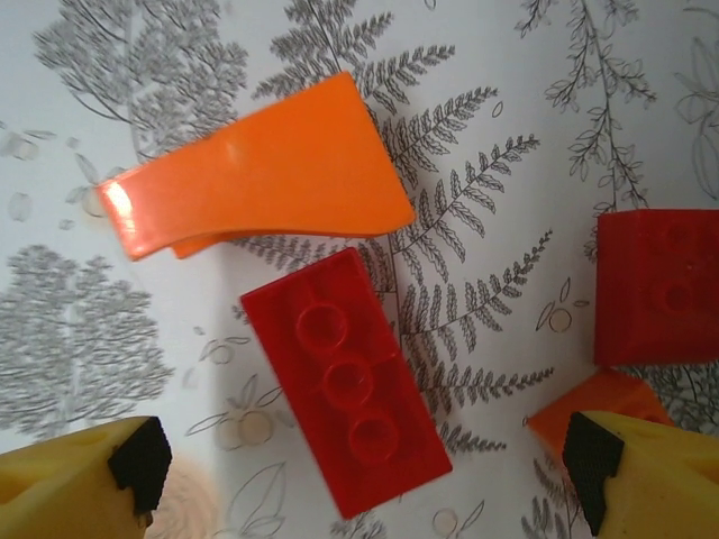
**Question:** Find a red brick. Give the pixel, then the depth in inches. Write "null" for anything that's not in the picture.
**Answer:** column 346, row 382, 4.4 in

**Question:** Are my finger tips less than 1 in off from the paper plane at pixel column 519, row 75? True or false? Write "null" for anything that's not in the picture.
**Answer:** null

**Question:** In this image, how far are the gripper's fingertips from the orange wedge at pixel column 263, row 180? Write "null" for anything that's not in the picture.
**Answer:** 2.4 in in a straight line.

